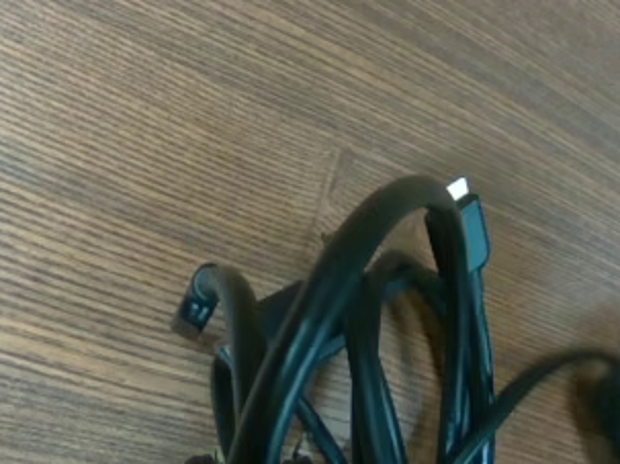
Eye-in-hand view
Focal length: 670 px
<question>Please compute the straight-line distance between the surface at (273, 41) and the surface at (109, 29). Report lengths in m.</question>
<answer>About 0.053m.</answer>
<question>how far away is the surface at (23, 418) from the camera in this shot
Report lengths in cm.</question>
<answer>Close to 17.0cm.</answer>
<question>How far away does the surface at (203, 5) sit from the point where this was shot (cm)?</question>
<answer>The surface at (203, 5) sits about 20.6cm away.</answer>
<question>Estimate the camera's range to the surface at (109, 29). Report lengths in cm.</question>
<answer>Roughly 19.1cm.</answer>
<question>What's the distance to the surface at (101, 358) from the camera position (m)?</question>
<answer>The surface at (101, 358) sits about 0.182m away.</answer>
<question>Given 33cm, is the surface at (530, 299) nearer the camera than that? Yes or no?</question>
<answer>Yes.</answer>
